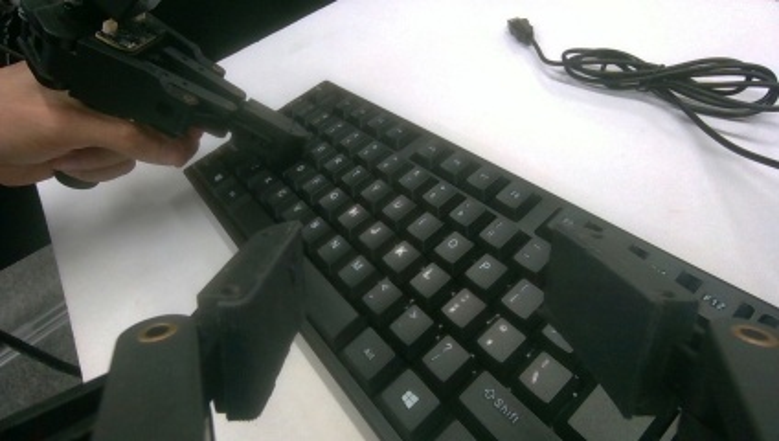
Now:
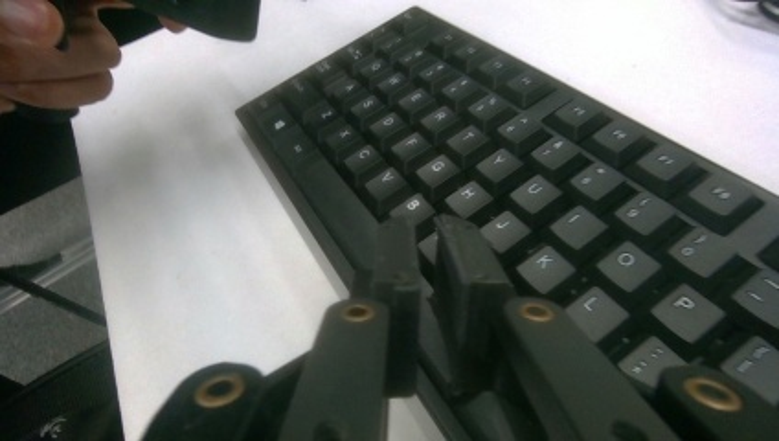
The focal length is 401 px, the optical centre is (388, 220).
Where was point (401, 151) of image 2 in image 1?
[309, 188]
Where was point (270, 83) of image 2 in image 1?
[214, 147]
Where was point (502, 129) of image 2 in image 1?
[380, 166]
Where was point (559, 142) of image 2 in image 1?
[417, 171]
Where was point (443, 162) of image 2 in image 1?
[338, 193]
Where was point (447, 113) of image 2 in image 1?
[342, 158]
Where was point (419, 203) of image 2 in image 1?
[319, 222]
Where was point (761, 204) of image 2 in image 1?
[540, 199]
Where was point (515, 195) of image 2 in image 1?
[385, 210]
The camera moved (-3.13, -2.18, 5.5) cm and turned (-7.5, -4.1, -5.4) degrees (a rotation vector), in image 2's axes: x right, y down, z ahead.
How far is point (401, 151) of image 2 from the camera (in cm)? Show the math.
Same point in image 1: (309, 188)
Lens distortion: small
With the camera's turn undone = (309, 188) rotated by (7.5, 4.1, 5.4) degrees = (343, 129)
Shift in x = 343 − 401 = -58 px
Pixels from centre = 343 − 388 = -45 px
Depth = (focal length × move right − pixels from centre × move ahead) / shift = (401 × (-3.13) − (-45) × 5.5) / (-58) = (-1255.13 − (-247.5)) / (-58) = -1007.63 / (-58) = 17.4 cm
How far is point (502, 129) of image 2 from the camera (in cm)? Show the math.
Same point in image 1: (380, 166)
Lens distortion: small
With the camera's turn undone = (380, 166) rotated by (7.5, 4.1, 5.4) degrees = (417, 112)
Shift in x = 417 − 502 = -85 px
Pixels from centre = 417 − 388 = 29 px
Depth = (focal length × move right − pixels from centre × move ahead) / shift = (401 × (-3.13) − 29 × 5.5) / (-85) = (-1255.13 − 159.5) / (-85) = -1414.63 / (-85) = 16.6 cm
